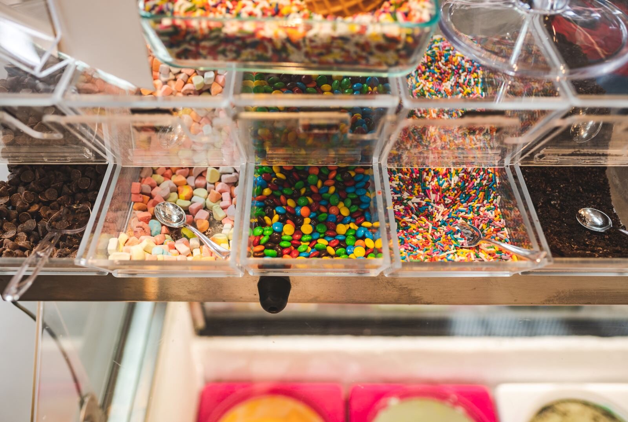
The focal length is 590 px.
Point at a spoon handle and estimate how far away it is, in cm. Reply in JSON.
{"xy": [519, 250], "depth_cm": 63.6}
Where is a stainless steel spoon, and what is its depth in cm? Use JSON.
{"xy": [479, 237], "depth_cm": 67.0}
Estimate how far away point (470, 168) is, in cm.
70.6
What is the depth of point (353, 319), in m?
0.76
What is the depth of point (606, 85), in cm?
62.2
